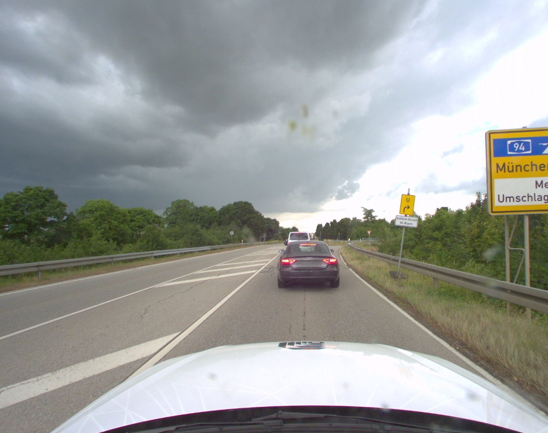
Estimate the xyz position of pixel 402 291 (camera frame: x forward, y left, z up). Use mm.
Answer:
(6324, -3069, -1750)

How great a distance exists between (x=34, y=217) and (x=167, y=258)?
25467mm

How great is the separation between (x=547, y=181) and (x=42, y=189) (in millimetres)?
49790

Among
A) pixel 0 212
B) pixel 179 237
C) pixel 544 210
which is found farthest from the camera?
pixel 0 212

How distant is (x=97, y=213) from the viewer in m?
48.3

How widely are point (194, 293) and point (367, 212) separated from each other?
75906 mm

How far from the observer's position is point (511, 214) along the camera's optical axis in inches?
192

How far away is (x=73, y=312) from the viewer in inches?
239

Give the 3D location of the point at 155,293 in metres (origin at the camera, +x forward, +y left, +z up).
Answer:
(7.91, 3.23, -2.12)

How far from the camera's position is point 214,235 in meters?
42.4

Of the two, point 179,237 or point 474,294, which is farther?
point 179,237

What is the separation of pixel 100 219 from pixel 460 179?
176 ft

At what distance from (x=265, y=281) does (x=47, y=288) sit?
681cm

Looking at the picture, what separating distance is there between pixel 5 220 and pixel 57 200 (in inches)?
233

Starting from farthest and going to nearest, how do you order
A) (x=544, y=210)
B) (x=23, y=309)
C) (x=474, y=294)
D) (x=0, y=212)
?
(x=0, y=212) → (x=23, y=309) → (x=474, y=294) → (x=544, y=210)

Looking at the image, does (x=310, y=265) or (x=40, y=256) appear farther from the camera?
(x=40, y=256)

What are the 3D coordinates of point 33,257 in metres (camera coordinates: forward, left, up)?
(14.10, 11.21, -1.97)

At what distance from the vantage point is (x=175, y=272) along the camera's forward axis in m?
12.8

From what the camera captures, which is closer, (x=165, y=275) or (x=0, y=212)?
(x=165, y=275)

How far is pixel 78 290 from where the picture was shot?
8922mm

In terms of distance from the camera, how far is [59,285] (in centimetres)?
998

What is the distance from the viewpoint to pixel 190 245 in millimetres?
30066

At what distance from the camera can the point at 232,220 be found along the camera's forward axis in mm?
80321
